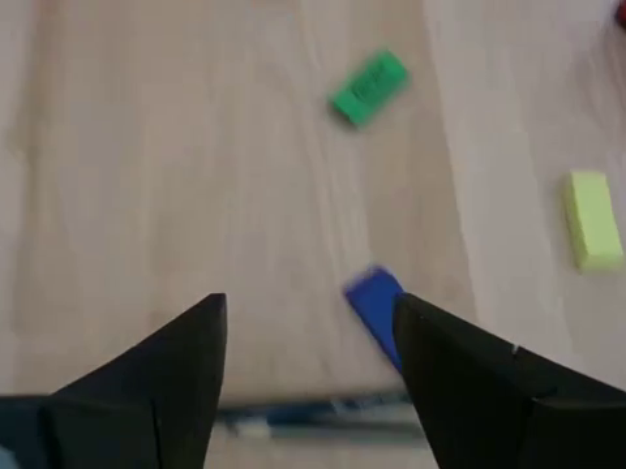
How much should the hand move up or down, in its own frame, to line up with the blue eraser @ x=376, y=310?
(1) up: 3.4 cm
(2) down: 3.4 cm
(2)
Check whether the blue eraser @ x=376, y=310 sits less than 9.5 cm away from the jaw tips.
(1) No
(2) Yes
(2)
